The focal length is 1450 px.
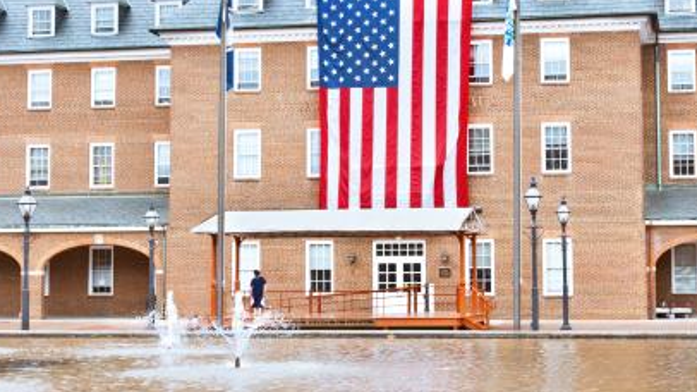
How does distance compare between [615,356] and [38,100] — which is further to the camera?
[38,100]

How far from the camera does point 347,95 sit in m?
43.6

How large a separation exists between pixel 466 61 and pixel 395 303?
7.94m

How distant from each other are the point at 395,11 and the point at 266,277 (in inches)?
350

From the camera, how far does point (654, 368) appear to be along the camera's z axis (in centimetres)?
2217

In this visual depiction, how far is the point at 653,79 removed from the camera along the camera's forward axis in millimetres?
46230

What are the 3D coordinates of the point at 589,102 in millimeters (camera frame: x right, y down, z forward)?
(7274, -2816, 43391)

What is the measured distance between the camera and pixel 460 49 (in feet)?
141

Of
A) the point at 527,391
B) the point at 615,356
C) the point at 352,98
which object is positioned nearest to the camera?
the point at 527,391

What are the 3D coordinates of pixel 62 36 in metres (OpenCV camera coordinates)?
(-10.00, -5.57, 51.17)

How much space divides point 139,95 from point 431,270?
556 inches

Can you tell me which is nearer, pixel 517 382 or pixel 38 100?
pixel 517 382

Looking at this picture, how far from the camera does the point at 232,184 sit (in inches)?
1809

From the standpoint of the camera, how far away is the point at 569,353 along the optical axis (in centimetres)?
2616

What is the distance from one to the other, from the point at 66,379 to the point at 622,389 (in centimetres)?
814

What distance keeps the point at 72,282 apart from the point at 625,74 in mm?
20247

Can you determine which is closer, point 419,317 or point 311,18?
point 419,317

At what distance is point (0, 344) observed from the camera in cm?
3157

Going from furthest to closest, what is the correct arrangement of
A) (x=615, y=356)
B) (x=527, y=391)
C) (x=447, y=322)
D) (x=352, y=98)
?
(x=352, y=98), (x=447, y=322), (x=615, y=356), (x=527, y=391)

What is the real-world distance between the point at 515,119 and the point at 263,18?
14282 millimetres

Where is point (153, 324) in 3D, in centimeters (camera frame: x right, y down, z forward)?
(-535, 351, 4045)

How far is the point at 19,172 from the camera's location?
51.0m

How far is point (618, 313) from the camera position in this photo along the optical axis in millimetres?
42606
